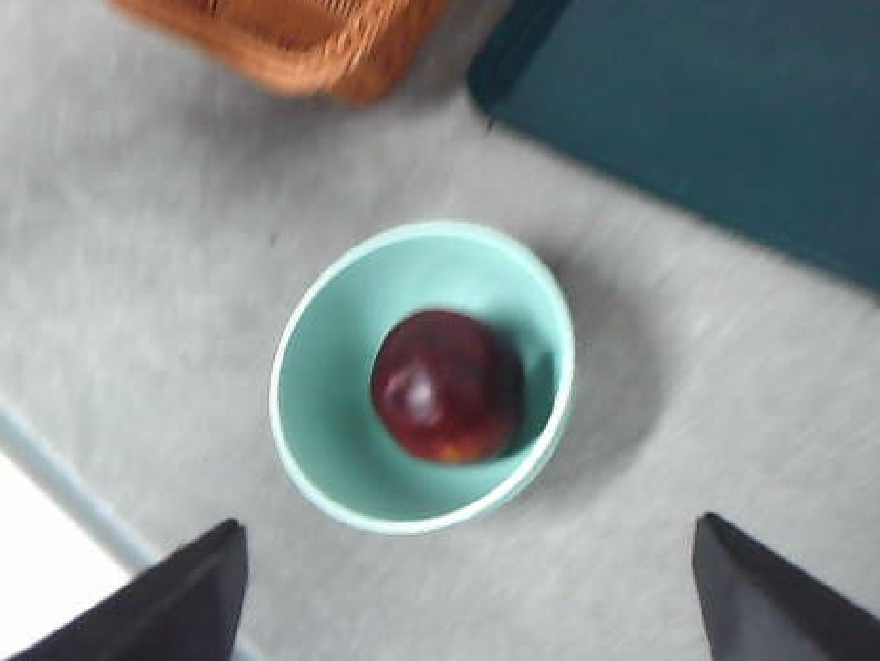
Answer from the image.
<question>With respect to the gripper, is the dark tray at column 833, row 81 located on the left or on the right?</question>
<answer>right</answer>
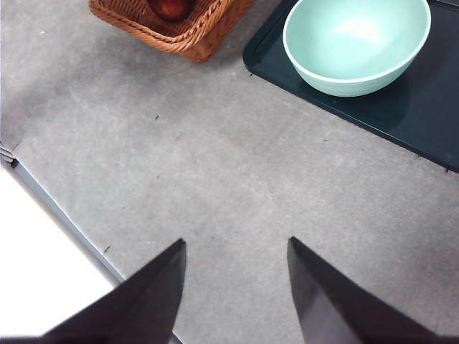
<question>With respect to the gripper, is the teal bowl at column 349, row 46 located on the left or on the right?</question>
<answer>right</answer>
